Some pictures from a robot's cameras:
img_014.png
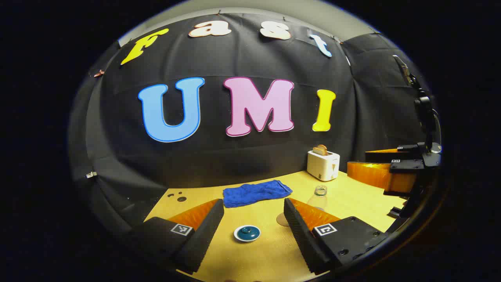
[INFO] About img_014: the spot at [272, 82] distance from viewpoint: 53.3 centimetres
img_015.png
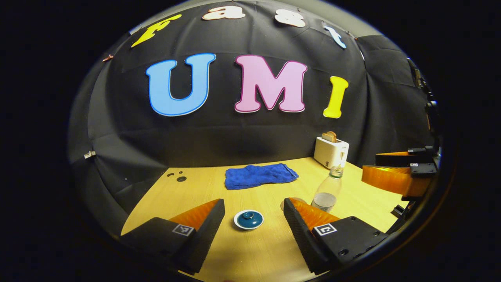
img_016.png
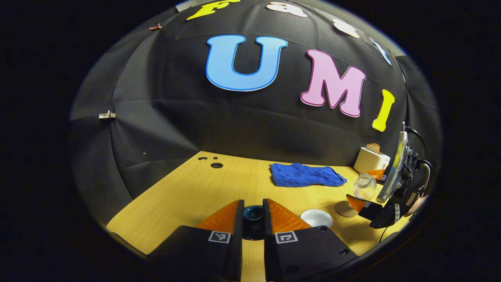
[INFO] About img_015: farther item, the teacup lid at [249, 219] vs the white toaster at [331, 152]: The white toaster
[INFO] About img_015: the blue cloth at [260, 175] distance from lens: 56.8 centimetres
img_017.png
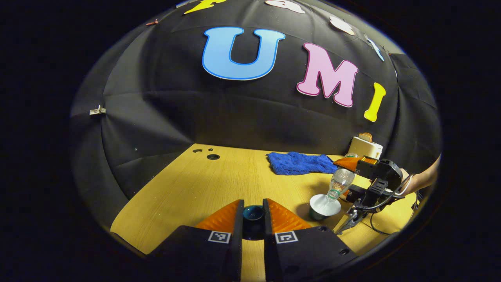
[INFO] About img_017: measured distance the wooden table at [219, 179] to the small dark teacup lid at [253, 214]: 26.4 centimetres
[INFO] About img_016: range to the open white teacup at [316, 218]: 20.2 centimetres
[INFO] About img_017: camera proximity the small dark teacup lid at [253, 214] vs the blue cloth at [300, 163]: The small dark teacup lid
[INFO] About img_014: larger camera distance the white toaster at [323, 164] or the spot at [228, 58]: The white toaster at [323, 164]
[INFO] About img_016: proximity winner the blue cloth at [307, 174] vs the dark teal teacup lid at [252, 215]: The dark teal teacup lid
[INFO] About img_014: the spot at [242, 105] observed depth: 54.0 centimetres
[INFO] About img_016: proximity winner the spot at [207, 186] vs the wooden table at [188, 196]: The wooden table at [188, 196]
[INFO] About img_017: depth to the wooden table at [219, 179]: 35.2 centimetres
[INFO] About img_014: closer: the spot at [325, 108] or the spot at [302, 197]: The spot at [302, 197]
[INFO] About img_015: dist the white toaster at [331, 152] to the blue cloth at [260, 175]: 40.2 centimetres
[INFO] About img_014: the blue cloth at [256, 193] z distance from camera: 57.4 centimetres
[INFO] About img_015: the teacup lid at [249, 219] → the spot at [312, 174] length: 44.9 centimetres
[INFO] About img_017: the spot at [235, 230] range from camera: 7.2 centimetres
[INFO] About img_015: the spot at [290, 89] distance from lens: 52.0 centimetres
